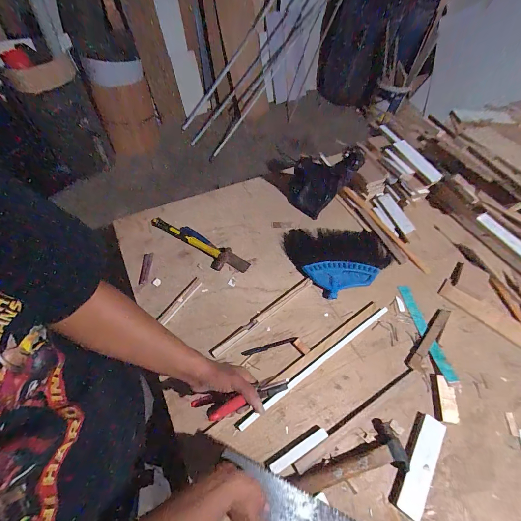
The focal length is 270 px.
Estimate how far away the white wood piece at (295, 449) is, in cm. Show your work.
Edges: (271, 470), (325, 430)
True size ≈ 15.1 cm
Size in the image = √((325 - 271)² + (470 - 430)²) = 67 px
Depth = focal length · true size / size in the image = 270 · 15.1 / 67 = 60.9 cm
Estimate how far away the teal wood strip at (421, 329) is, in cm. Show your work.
Edges: (399, 285), (453, 383)
True size ≈ 31.9 cm
Size in the image = √((453 - 399)² + (383 - 285)²) = 112 px
Depth = focal length · true size / size in the image = 270 · 31.9 / 112 = 76.9 cm
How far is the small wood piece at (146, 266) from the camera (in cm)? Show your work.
Edges: (149, 253), (142, 285)
True size ≈ 9.9 cm
Size in the image = √((149 - 142)² + (285 - 253)²) = 33 px
Depth = focal length · true size / size in the image = 270 · 9.9 / 33 = 81.0 cm
